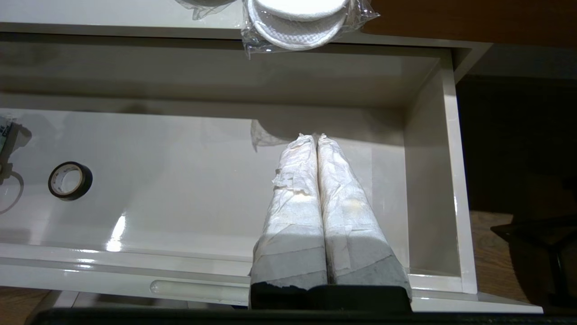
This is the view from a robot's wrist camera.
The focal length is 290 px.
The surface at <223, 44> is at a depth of 36 cm.
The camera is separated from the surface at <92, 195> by 44 cm.
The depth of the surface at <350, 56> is 35 cm.
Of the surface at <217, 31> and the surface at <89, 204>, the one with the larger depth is the surface at <89, 204>.
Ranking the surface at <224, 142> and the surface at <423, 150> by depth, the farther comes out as the surface at <224, 142>.
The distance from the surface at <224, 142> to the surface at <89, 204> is 22 cm.
